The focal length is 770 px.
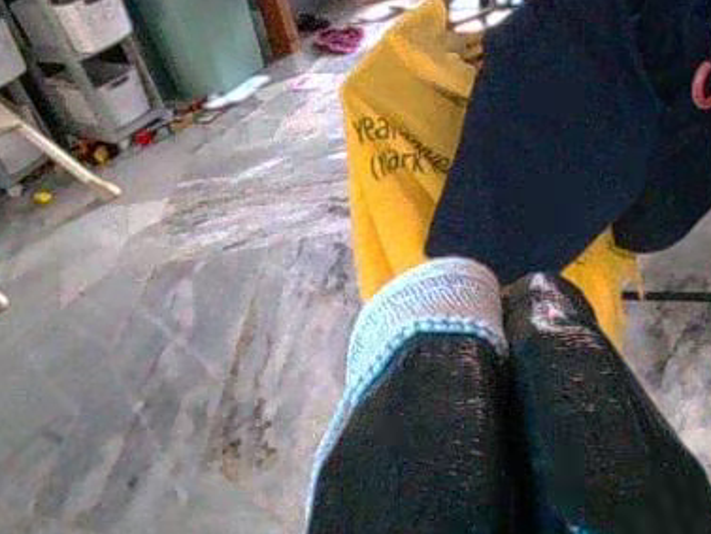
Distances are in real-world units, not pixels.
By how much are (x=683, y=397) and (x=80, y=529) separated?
100.9 cm

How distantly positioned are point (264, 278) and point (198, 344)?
216mm

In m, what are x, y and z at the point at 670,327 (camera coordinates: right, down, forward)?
(0.548, 0.104, 1.284)

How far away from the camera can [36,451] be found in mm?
1462

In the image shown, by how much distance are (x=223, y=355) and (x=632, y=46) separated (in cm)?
106.9

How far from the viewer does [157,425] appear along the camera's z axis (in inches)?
56.48

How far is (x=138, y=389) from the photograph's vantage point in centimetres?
152.6

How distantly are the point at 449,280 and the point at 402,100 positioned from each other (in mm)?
704

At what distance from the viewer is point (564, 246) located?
0.78 m

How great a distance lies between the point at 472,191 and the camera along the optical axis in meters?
0.73

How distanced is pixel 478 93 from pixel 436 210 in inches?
4.89

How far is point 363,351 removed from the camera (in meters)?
0.07

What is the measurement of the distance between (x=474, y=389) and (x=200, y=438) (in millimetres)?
1374

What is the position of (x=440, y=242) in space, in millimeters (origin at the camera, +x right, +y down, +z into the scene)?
(87, -25, 762)

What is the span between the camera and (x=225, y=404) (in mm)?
1431

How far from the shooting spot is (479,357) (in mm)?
74

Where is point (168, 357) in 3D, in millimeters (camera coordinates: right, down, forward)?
(-377, 183, 1577)

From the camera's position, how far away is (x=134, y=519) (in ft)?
4.19

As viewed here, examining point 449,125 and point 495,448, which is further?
point 449,125
